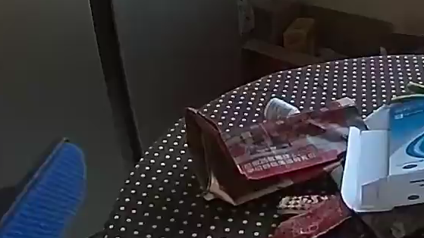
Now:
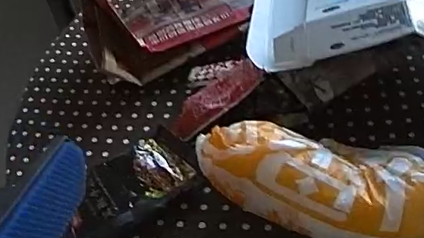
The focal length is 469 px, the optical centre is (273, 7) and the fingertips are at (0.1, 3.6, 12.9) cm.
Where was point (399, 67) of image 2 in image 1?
out of view
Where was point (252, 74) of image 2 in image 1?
[338, 210]
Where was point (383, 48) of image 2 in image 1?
out of view
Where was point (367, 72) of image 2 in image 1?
out of view
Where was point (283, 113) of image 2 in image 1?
out of view
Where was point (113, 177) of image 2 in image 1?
out of view
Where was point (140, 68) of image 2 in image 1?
[237, 192]
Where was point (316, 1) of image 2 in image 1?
[397, 158]
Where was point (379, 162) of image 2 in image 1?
out of view
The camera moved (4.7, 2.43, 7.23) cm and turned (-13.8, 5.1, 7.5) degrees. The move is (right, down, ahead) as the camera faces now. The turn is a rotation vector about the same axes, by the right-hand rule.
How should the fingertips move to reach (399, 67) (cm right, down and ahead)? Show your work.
Same point in image 1: out of view, so can't triangulate
Depth: about 33.0 cm
Right of the camera: about 9.1 cm
Down from the camera: about 4.3 cm
Offset = (right, down, depth) - fingertips = (9.1, 4.3, 33.0) - (0.1, 3.6, 12.9) = (9.0, 0.7, 20.1) cm
Between the fingers? no
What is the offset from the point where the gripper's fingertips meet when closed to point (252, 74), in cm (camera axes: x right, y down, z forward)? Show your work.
Same point in image 1: (338, 210)
Lens distortion: too large to triangulate
Depth: about 29.5 cm
Right of the camera = (x - centre x) * depth / focal length = (252 - 273) * 29.5 / 469 = -1.3 cm
Down from the camera = (y - centre y) * depth / focal length = (74 - 7) * 29.5 / 469 = 4.2 cm
Offset = (right, down, depth) - fingertips = (-1.3, 4.2, 29.5) - (0.1, 3.6, 12.9) = (-1.4, 0.6, 16.6) cm
Between the fingers? no
